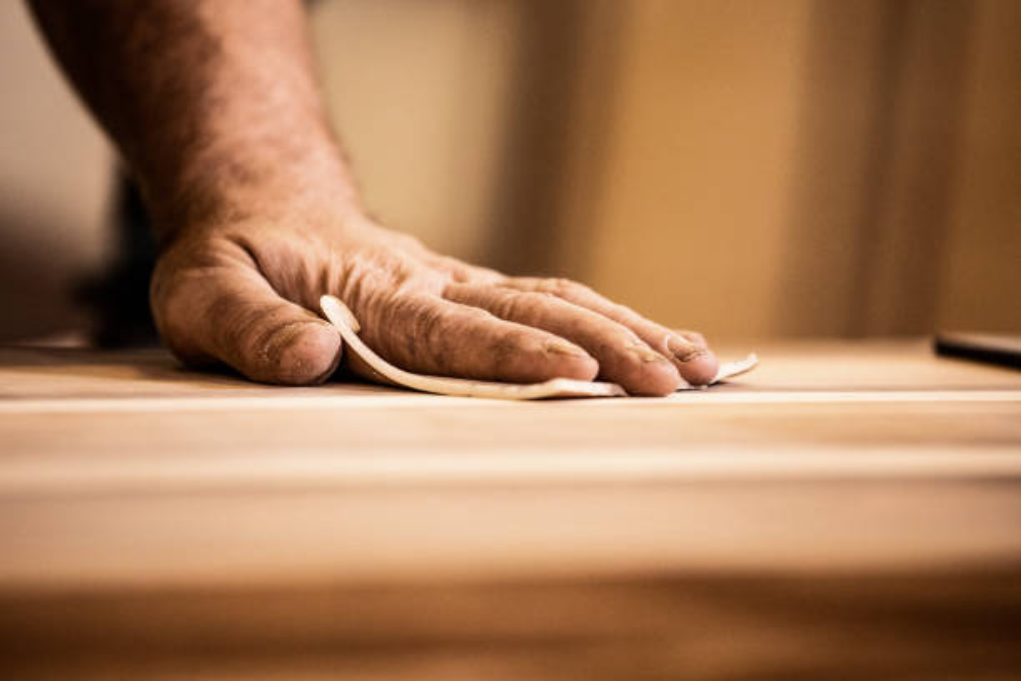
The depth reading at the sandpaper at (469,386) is 15.5 inches.
